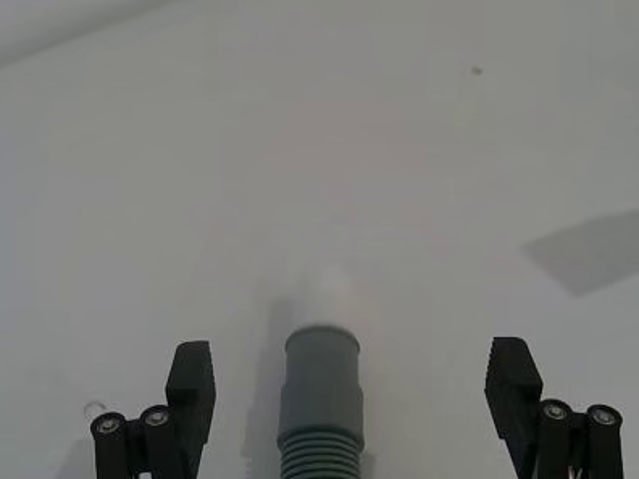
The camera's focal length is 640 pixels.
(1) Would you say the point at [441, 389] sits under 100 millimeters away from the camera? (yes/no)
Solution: no
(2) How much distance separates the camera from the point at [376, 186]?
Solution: 279 millimeters
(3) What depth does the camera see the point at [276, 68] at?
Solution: 335 millimeters
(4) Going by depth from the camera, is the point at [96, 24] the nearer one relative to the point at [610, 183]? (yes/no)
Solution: no
